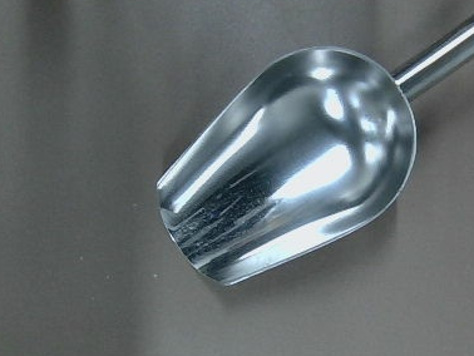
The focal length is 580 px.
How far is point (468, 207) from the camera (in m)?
0.344
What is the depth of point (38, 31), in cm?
33.4
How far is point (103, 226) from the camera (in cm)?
33.7
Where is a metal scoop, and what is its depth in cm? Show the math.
Position in the image: (307, 156)
Edge pixels: (304, 50), (413, 159)
Size in pixels = sqrt((413 - 304)**2 + (159 - 50)**2) = 154 px
Real size ~ 7.9 cm
Depth = focal length * real size / size in pixels = 580 * 7.9 / 154 = 29.8 cm
